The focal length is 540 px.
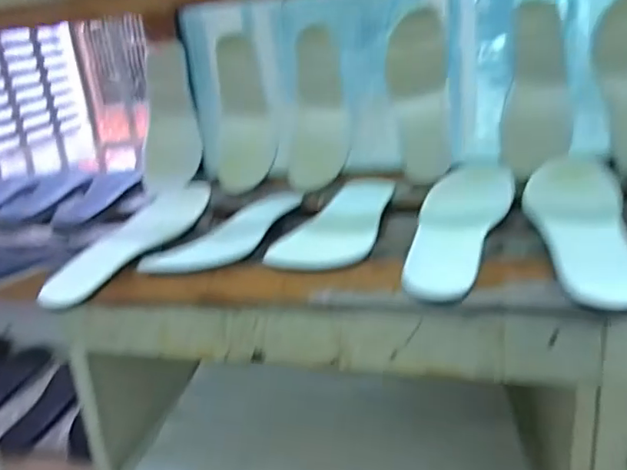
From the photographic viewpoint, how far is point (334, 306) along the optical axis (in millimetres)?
565

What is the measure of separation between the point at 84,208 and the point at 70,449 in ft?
1.188

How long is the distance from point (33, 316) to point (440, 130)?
0.901m

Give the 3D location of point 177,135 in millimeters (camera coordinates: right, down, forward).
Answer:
(-204, -149, 782)

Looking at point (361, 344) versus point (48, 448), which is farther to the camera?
point (48, 448)

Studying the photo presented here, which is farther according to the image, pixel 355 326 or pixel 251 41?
pixel 251 41

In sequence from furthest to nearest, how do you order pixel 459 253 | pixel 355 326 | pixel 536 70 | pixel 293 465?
pixel 293 465, pixel 536 70, pixel 355 326, pixel 459 253

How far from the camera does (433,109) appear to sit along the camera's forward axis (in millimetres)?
713

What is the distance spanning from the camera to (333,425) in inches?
30.67

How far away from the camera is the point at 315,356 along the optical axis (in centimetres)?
58.7

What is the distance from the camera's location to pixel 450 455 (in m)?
0.744

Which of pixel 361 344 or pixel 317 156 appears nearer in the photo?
pixel 361 344

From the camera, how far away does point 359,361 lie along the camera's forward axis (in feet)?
1.891

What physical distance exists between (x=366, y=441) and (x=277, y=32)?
0.581 meters

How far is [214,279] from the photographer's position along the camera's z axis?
0.586 meters

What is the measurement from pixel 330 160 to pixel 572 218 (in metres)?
0.318

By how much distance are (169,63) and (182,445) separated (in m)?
0.560

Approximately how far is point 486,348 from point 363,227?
16.4 cm

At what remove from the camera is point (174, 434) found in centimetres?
78.5

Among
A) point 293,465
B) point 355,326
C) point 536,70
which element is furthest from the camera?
point 293,465

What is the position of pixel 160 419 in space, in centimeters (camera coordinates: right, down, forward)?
(-22.7, 27.2, 80.8)

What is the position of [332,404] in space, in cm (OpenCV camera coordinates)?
(2.6, 24.1, 79.2)

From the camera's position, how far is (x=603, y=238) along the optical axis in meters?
0.490
